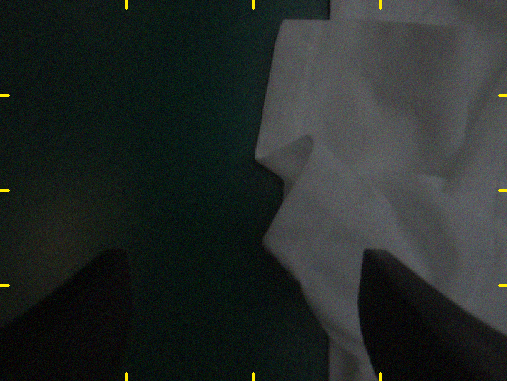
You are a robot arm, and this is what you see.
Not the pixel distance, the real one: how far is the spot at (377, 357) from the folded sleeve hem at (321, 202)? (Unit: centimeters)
roughly 10.0 cm
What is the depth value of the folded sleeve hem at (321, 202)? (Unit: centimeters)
roughly 20.4 cm
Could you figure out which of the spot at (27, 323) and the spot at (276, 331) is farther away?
the spot at (276, 331)
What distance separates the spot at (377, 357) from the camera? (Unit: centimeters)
roughly 11.0 cm
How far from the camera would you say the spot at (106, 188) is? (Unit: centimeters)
roughly 22.6 cm
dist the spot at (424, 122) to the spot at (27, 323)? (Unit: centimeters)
roughly 19.9 cm
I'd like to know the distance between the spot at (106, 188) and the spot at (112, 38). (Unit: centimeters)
roughly 7.7 cm
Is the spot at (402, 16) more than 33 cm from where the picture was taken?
no
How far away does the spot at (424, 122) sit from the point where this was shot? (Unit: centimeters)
roughly 22.7 cm
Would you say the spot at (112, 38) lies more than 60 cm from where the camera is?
no
